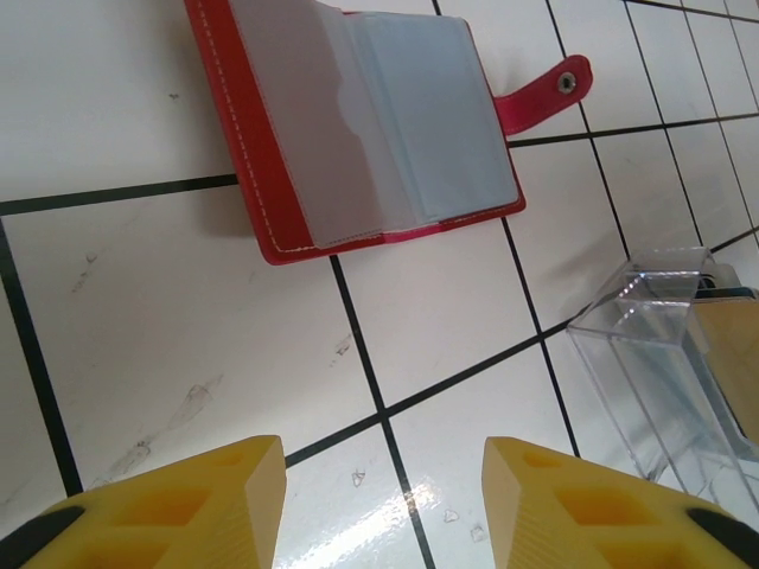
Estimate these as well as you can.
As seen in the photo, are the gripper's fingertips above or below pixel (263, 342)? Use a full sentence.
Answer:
The gripper's fingertips appear below pixel (263, 342) in the photo.
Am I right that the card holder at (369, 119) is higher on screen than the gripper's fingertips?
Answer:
Yep.
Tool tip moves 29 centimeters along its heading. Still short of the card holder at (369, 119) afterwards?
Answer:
Nope.
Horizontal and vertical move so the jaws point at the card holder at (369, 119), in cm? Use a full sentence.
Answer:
The in-plane displacement between the gripper axis and the card holder at (369, 119) amounts to 0.5 centimeters to the left and 4.9 centimeters up.
